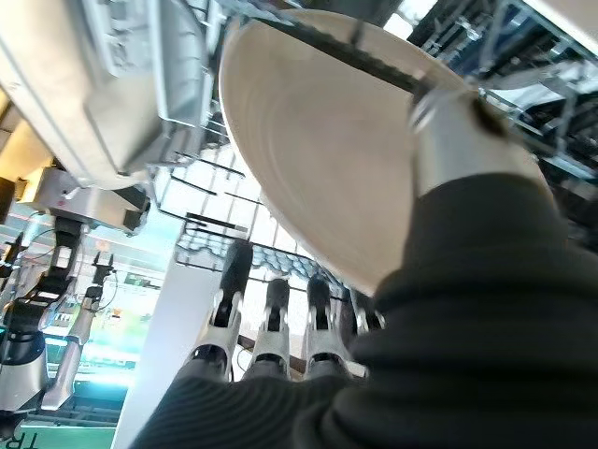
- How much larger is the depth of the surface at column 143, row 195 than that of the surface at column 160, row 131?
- Around 1.285 meters
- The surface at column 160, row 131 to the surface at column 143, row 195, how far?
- Around 1.471 meters
